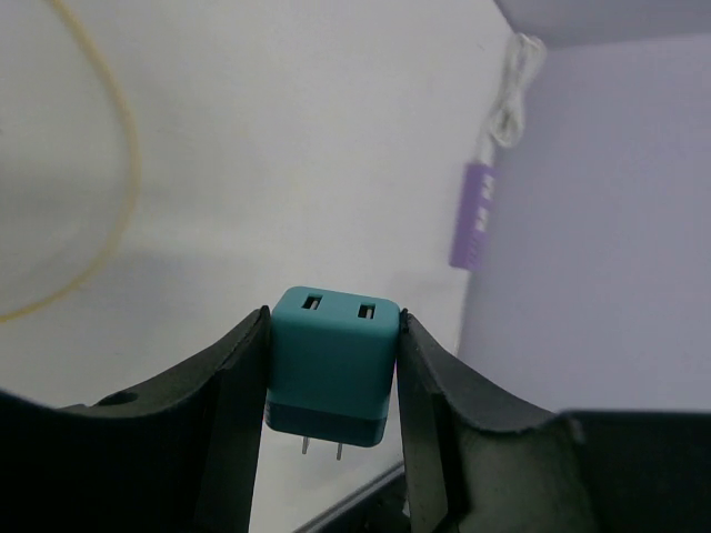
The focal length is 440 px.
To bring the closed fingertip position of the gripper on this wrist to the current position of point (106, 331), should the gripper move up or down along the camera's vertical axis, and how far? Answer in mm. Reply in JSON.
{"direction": "down", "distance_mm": 22}

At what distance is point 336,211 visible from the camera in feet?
1.41

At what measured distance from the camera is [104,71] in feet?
0.80

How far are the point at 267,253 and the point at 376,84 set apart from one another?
8.27 inches

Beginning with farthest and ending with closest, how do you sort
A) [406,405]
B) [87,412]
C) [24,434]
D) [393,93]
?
[393,93], [406,405], [87,412], [24,434]

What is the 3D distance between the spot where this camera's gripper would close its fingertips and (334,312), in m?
0.02

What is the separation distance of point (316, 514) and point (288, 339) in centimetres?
46.9

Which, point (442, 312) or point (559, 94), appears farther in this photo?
point (559, 94)

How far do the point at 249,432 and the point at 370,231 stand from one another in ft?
1.25

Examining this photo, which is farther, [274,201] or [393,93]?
[393,93]

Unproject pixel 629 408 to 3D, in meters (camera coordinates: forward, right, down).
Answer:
(0.661, 0.424, 0.213)

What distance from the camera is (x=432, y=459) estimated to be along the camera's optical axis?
0.254 ft

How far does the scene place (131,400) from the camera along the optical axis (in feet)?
0.25

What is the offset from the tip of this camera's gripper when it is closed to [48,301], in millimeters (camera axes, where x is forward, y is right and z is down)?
(95, -168, 1)

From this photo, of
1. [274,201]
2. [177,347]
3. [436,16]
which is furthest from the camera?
[436,16]

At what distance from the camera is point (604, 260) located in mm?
685

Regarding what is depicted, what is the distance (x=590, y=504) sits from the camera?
3.3 centimetres

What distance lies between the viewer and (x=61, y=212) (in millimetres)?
241

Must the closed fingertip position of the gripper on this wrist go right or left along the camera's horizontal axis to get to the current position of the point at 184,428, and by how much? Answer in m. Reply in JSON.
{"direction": "left", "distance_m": 0.022}

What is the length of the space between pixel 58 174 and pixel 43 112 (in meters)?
0.03

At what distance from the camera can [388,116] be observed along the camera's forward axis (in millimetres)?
465

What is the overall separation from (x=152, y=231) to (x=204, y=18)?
0.14 m

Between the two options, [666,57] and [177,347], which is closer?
[177,347]

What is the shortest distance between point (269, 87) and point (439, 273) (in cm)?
39.6

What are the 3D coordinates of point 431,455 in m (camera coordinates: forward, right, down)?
(0.078, 0.014, 0.034)

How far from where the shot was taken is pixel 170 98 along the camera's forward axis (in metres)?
0.28

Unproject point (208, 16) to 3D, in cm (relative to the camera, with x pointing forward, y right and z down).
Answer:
(28.4, -9.6, -16.7)
